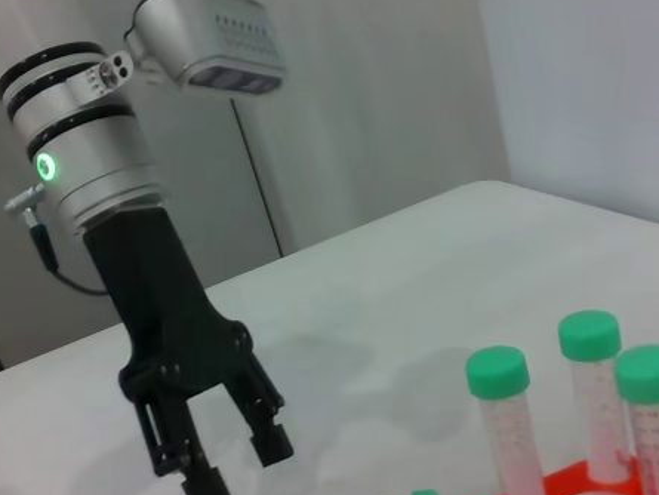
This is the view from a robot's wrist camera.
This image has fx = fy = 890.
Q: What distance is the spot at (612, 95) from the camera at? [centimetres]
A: 71.6 centimetres
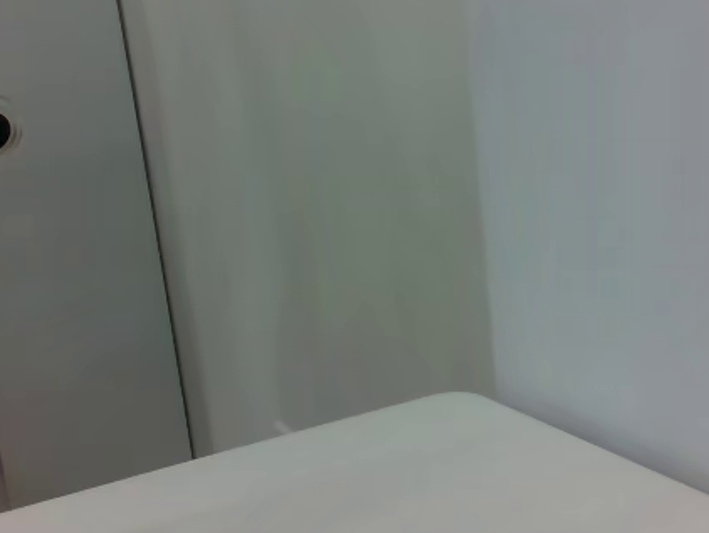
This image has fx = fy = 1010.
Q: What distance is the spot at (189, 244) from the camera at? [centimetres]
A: 183.3 centimetres
